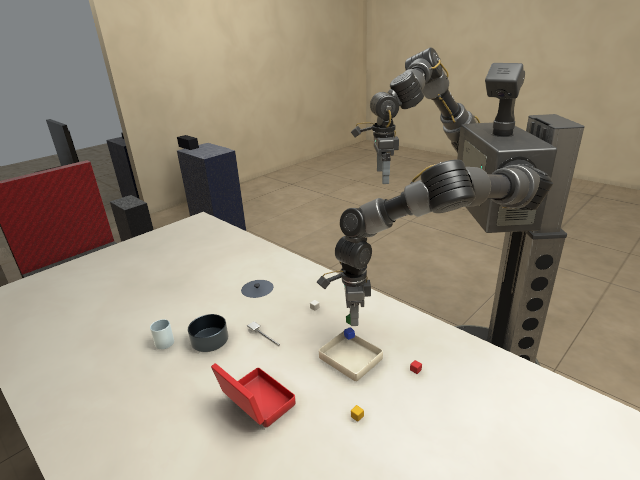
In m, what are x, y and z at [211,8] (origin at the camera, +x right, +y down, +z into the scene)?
(-0.993, -2.119, 3.941)

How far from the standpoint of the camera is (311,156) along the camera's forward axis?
17.837ft

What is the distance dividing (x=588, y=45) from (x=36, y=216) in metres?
4.576

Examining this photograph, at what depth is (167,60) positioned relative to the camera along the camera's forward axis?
3.792 meters

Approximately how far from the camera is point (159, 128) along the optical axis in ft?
12.858

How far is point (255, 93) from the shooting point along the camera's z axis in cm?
455.5

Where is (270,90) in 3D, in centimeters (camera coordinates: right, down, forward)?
(-53.9, -162.7, 468.4)

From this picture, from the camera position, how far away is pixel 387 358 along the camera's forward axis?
1.197 metres

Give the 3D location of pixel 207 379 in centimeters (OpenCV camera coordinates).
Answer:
(-30.3, 37.5, 115.8)

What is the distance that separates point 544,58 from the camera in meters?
4.214

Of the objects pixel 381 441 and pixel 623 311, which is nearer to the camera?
pixel 381 441

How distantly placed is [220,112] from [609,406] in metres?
4.066

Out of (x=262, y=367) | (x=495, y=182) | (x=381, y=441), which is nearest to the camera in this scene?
(x=381, y=441)

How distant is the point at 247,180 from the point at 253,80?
3.465 feet

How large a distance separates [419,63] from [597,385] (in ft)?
5.635

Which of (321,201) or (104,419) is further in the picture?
(321,201)

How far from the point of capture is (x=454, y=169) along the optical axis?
0.924m

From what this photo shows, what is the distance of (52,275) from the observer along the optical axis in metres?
1.687

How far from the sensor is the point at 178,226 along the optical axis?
6.692ft

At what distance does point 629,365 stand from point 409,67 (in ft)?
6.103

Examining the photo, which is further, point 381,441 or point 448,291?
point 448,291

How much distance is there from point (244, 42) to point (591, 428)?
14.135 ft

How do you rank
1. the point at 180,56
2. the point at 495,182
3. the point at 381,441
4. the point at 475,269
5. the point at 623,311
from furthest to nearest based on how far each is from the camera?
the point at 180,56, the point at 475,269, the point at 623,311, the point at 495,182, the point at 381,441
